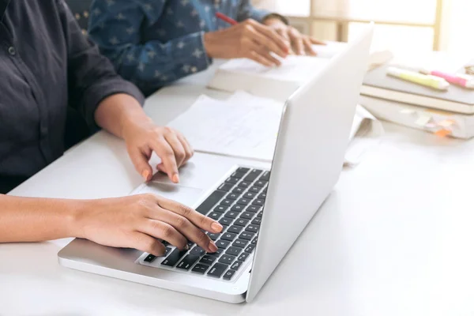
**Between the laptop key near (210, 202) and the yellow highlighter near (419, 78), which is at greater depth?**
The yellow highlighter.

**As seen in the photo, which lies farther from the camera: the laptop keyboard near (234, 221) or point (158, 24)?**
Point (158, 24).

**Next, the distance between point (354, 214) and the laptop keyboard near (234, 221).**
About 0.17 meters.

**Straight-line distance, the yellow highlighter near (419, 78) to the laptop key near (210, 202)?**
About 0.46 meters.

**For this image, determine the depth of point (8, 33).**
About 1.58 meters.

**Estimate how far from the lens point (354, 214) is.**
About 1.39 meters.

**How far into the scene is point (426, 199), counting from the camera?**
About 1.42 meters.

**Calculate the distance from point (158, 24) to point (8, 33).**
About 0.46 meters.

